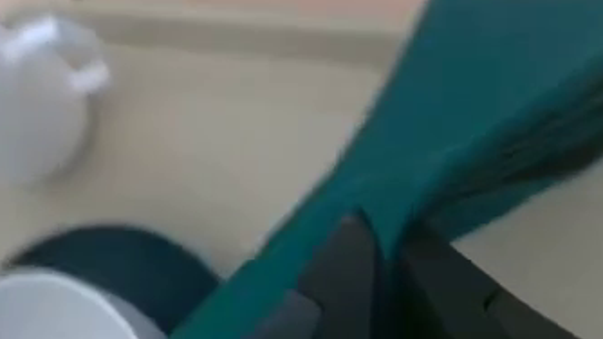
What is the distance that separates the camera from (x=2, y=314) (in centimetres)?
27.3

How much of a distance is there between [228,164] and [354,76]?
85mm

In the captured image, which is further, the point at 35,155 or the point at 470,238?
the point at 35,155

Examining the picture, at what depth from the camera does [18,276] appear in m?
0.264

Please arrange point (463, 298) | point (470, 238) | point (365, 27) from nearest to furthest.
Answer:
point (463, 298) < point (470, 238) < point (365, 27)

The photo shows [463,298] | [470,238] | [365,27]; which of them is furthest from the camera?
[365,27]

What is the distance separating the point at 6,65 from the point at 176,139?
95mm

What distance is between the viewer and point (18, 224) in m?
0.366

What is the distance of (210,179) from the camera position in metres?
0.329

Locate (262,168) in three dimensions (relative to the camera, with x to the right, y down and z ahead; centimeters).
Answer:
(-2.1, -0.1, 32.1)

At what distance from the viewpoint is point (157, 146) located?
1.132ft

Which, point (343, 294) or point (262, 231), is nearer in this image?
point (343, 294)

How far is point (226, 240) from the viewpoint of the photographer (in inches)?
12.52

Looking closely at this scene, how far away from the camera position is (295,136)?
12.54 inches

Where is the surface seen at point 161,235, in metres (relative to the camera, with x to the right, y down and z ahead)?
(-0.075, 0.035, 0.318)

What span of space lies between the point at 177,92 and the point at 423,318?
0.296 m

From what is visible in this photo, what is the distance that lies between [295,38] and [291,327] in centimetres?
28.2

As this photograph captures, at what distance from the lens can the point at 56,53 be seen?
1.040ft

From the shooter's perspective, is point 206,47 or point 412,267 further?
point 206,47

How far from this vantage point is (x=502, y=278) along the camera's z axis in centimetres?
26.7

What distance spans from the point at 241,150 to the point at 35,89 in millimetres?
111

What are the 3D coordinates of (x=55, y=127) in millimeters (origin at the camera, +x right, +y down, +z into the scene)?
(-137, -24, 328)

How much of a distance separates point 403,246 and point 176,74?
0.286 m
